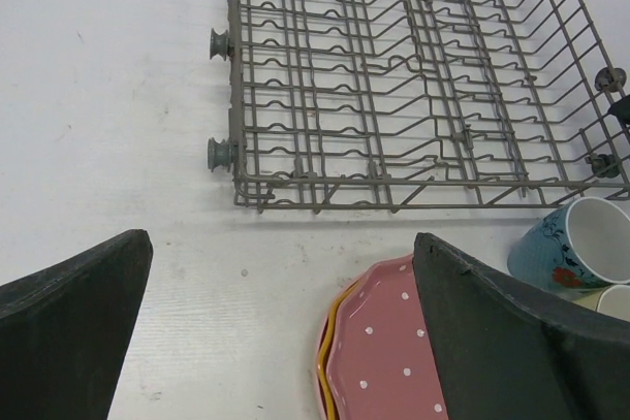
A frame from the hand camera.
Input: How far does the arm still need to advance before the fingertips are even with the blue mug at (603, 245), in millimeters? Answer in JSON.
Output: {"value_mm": 150}
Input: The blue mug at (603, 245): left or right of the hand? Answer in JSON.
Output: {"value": "right"}
